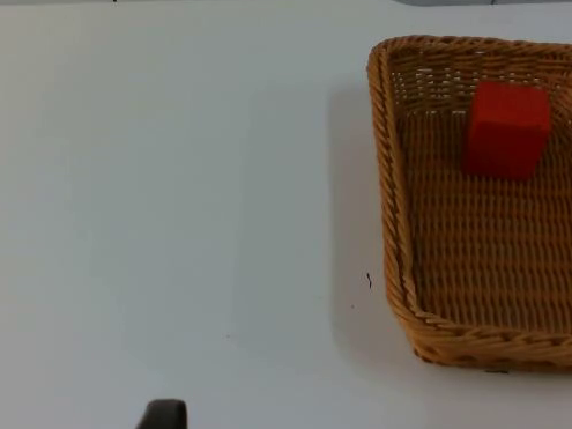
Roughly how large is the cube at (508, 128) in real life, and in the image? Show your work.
Actual size: about 6.9 cm
Opposite edges: (500, 177), (516, 84)
Apparent size = sqrt((516 - 500)^2 + (177 - 84)^2) = 94 px
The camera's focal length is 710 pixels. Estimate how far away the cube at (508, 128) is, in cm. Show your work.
Depth = focal length * actual size / apparent size = 710 * 6.9 / 94 = 52.1 cm
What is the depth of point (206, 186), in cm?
57.5
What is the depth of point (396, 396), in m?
0.447
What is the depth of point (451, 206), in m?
0.533
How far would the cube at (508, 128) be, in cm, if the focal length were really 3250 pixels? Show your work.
Depth = focal length * actual size / apparent size = 3250 * 6.9 / 94 = 238.6 cm
